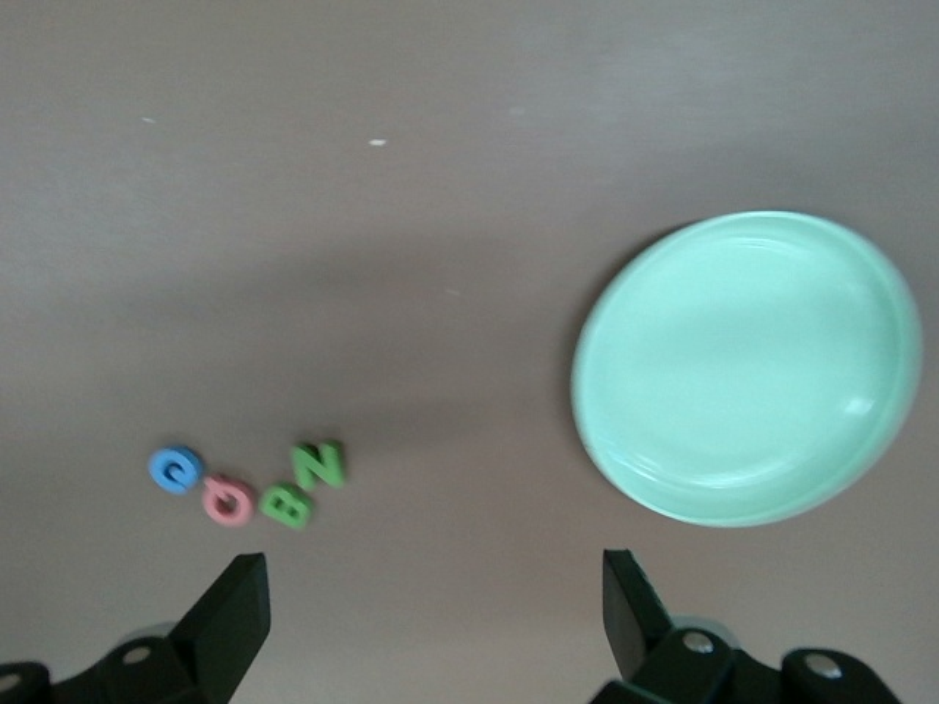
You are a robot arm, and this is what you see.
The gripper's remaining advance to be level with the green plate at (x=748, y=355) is 191 mm.
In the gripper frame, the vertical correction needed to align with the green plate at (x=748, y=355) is 37 mm up.
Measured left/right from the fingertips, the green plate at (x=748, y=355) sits 184 mm to the right.
